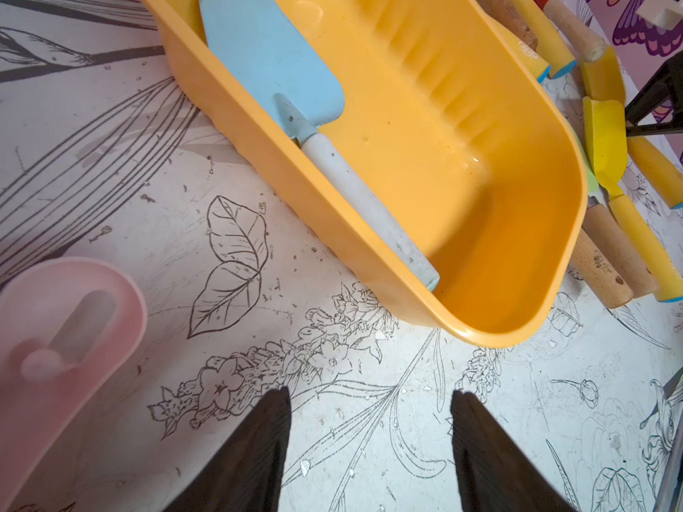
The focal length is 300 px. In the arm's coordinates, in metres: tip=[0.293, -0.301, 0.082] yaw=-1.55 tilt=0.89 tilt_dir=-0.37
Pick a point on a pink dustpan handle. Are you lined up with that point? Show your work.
Pink dustpan handle: pixel (20, 392)
Where the gripper would land, going straight down: (314, 385)
Error right in the picture ≈ -0.099 m
Error up in the picture ≈ 0.005 m, ignoring height (the point only appears below the landing spot because of the viewpoint)
Picture right, in the arm's axes = (cos(yaw), sin(yaw)) = (cos(-1.55), sin(-1.55)) = (0.021, -1.000)
Picture up, in the arm's axes = (-sin(yaw), cos(yaw)) = (1.000, 0.021)
Move = error right × picture right + error up × picture up = -0.099 × (0.021, -1.000) + 0.005 × (1.000, 0.021) = (0.003, 0.099) m
Target = tip + move = (0.293, -0.301) + (0.003, 0.099) = (0.296, -0.202) m
Length of the move = √(0.003² + 0.099²) = 0.099 m
Lined up (within 0.02 m)? 0.099 ≥ 0.02, so no
